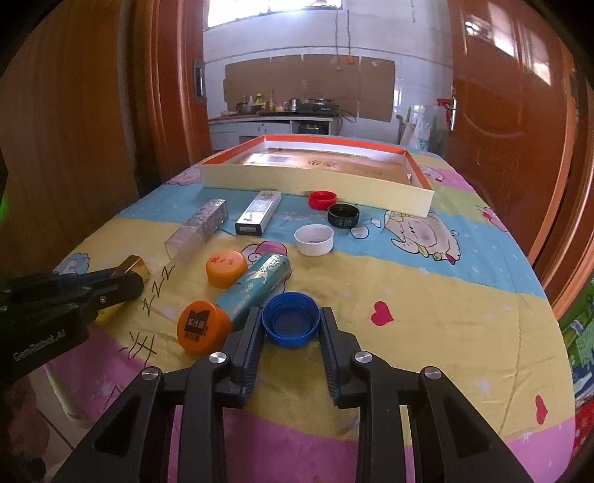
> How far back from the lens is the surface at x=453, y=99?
about 72.4 centimetres
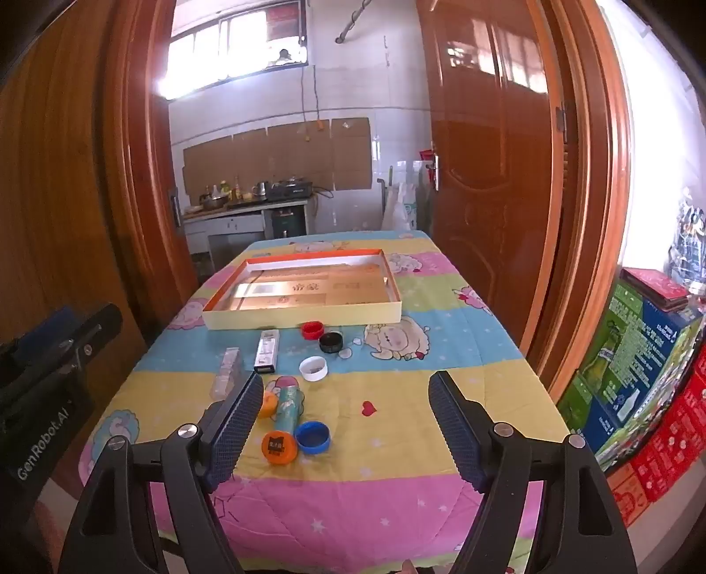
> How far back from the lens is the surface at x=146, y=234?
about 37.0 centimetres
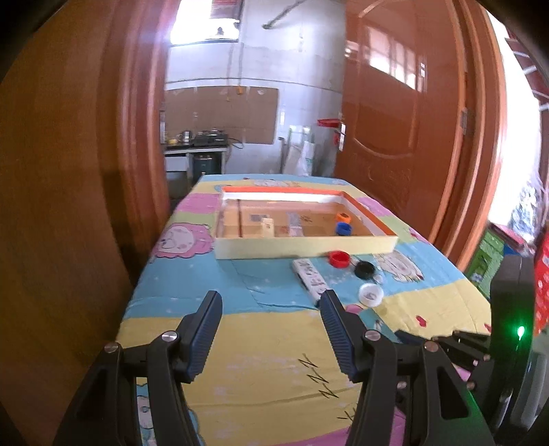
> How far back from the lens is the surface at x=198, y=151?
about 159.6 centimetres
